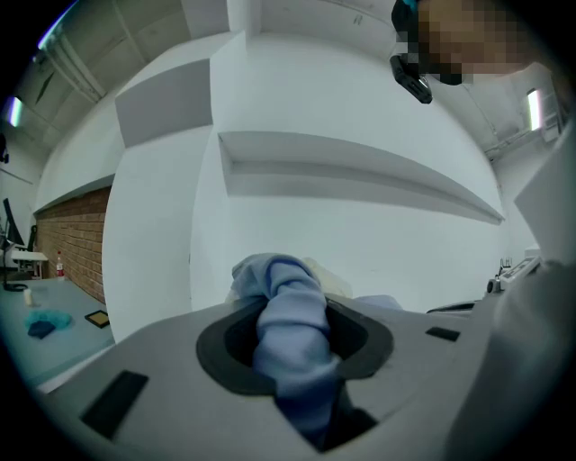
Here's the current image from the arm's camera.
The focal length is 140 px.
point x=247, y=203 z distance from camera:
46 cm
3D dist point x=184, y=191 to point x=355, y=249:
57 cm
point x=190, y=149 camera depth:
28 cm
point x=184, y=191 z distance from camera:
27 cm
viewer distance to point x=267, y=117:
35 cm
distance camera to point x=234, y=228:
45 cm
